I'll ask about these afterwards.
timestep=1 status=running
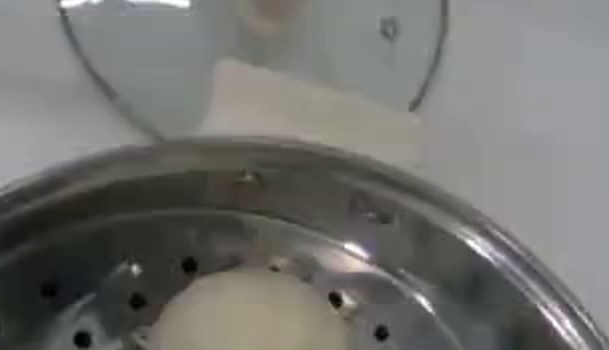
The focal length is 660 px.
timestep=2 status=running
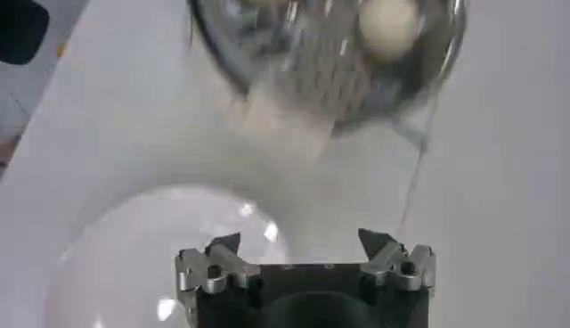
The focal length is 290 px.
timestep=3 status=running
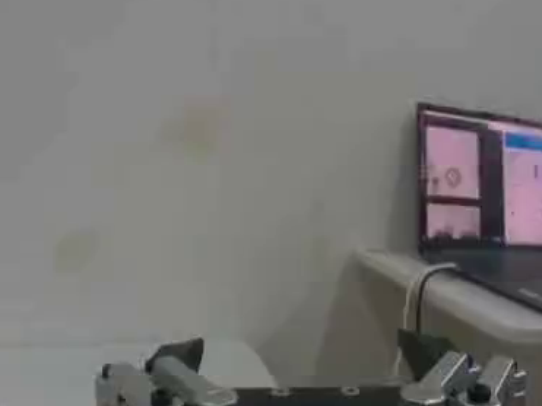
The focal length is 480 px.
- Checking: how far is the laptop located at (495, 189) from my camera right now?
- 836 mm
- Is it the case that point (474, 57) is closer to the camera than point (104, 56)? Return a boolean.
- false
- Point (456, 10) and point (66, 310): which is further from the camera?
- point (456, 10)
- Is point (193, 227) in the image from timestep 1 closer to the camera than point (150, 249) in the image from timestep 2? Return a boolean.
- true
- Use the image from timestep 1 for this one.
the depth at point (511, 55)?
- 531 mm
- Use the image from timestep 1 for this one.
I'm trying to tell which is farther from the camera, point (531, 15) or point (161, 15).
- point (531, 15)
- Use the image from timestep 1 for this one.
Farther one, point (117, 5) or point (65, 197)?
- point (117, 5)
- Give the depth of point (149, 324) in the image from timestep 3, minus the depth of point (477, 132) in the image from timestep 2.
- 123 mm
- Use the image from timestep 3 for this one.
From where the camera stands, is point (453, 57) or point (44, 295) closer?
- point (44, 295)
